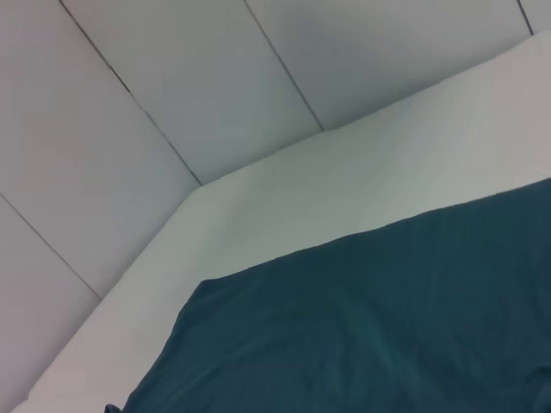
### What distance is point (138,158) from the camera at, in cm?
115.5

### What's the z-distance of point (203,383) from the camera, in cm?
56.7

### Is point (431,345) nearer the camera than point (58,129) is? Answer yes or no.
yes

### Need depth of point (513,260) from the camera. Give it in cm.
43.6

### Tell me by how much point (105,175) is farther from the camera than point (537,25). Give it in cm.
31.6

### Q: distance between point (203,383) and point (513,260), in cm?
33.8

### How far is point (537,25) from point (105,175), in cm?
82.8

